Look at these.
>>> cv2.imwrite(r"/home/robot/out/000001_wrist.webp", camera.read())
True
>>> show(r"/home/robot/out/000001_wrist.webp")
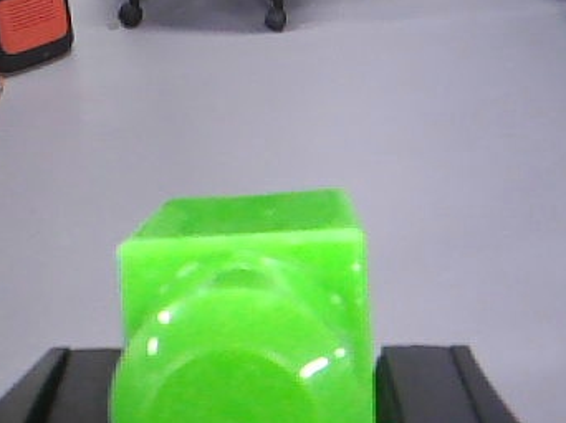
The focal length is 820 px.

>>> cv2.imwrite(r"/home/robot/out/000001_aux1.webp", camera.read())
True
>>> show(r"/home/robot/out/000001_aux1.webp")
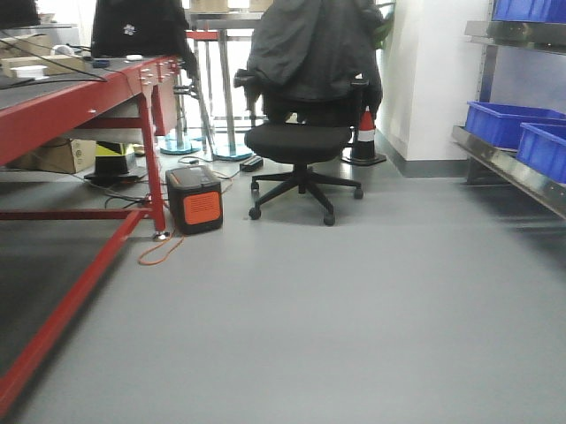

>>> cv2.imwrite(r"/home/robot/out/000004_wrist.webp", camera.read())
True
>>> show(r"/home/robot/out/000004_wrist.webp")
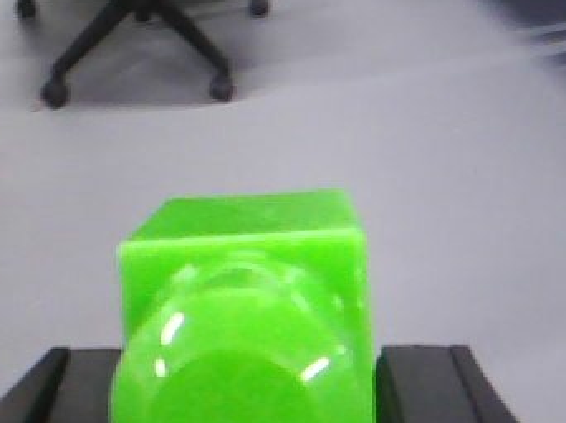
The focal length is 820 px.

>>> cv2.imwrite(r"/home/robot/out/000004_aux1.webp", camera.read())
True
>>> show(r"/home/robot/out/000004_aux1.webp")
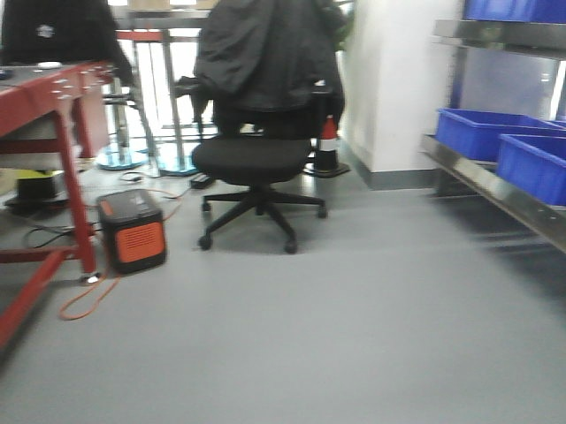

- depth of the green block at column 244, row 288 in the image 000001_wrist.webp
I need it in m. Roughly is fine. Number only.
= 0.1
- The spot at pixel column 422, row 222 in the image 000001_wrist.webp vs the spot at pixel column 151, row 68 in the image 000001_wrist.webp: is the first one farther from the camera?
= no
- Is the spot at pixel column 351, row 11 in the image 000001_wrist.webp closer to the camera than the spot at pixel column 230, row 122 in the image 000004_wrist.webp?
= no
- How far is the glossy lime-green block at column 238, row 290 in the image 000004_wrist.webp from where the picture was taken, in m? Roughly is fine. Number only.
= 0.1
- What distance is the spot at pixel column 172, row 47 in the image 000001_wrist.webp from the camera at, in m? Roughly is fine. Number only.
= 2.0
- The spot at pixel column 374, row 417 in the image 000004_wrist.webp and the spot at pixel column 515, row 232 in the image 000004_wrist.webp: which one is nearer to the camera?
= spot at pixel column 374, row 417 in the image 000004_wrist.webp
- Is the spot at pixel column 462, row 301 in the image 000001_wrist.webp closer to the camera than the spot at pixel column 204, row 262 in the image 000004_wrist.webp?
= no
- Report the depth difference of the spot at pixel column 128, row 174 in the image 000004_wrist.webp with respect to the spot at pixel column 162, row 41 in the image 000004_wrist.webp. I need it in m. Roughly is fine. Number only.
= -0.3
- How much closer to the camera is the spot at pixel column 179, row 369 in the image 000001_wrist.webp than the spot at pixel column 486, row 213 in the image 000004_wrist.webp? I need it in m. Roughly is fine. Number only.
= 1.6
